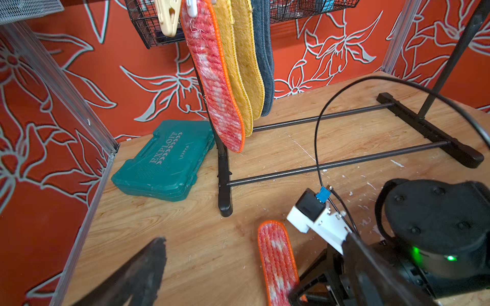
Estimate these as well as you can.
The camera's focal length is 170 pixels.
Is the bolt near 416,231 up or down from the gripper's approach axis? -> down
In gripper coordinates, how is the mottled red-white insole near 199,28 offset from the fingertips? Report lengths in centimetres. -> left: 5.2 centimeters; up: 11.3 centimeters; forward: 16.0 centimeters
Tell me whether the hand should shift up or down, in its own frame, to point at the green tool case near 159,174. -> down
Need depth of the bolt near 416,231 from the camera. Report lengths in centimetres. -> 13.2 centimeters
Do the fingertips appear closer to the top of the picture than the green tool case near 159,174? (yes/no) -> no
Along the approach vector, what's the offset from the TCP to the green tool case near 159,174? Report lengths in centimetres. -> 26.7 centimeters
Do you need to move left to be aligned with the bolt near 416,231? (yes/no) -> no
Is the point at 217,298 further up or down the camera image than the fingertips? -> down
